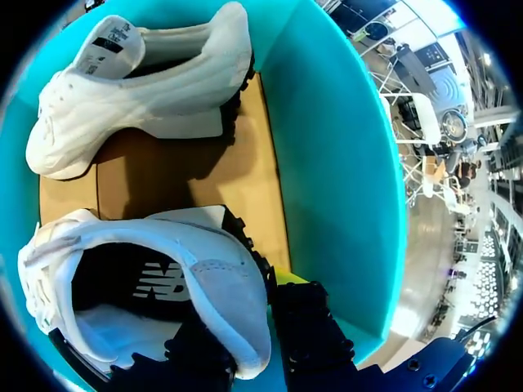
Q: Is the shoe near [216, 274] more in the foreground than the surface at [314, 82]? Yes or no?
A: yes
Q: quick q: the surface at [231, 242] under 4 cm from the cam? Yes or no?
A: no
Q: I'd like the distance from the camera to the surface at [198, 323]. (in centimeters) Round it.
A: I'd say 5 cm.
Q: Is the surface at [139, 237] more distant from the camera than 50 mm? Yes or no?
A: yes
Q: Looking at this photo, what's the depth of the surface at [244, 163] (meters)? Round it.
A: I'd estimate 0.18 m.
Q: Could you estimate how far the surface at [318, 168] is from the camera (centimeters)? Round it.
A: I'd say 13 cm.
